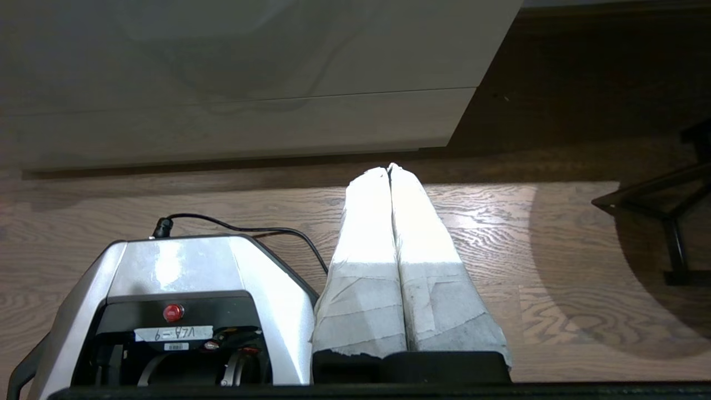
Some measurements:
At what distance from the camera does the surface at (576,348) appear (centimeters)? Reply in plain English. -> The surface at (576,348) sits about 77.3 cm away.
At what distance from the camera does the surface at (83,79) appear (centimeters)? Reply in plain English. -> The surface at (83,79) sits about 50.8 cm away.
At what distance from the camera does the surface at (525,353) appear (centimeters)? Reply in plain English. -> The surface at (525,353) sits about 77.6 cm away.
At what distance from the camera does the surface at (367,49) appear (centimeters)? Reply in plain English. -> The surface at (367,49) sits about 46.4 cm away.
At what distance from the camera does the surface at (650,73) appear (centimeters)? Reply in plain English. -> The surface at (650,73) sits about 88.8 cm away.
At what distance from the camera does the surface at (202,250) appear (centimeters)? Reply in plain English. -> The surface at (202,250) sits about 60.2 cm away.
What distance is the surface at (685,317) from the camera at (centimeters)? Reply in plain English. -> It's 77.6 cm away.
